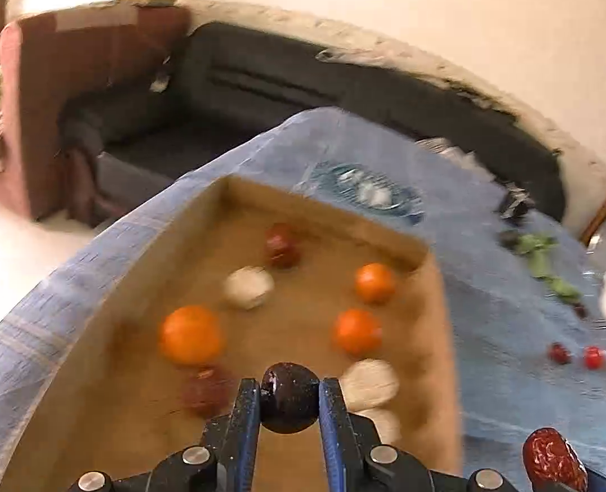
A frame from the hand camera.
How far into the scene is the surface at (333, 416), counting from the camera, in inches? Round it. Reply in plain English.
The depth of the surface at (333, 416) is 4 inches.

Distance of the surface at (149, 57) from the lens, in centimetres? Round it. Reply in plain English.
The z-distance from the camera to the surface at (149, 57) is 132 centimetres.

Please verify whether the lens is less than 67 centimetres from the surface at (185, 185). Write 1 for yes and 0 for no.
1

